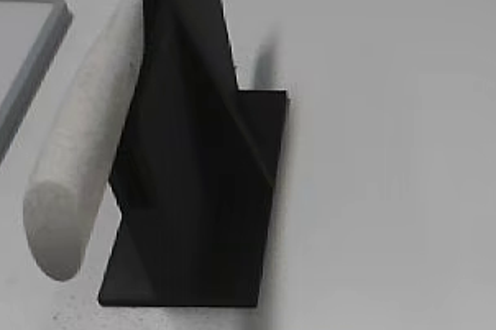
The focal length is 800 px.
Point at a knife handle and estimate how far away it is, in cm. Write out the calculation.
Position in the image: (68, 179)
Edges: (54, 123), (116, 143)
Apparent span = sqrt((116 - 54)**2 + (143 - 123)**2) = 65 px
Actual span ~ 2.1 cm
Depth = focal length * actual span / apparent span = 800 * 2.1 / 65 = 25.8 cm
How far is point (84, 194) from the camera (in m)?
0.255
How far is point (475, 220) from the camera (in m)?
0.428
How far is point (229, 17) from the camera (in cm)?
54.5
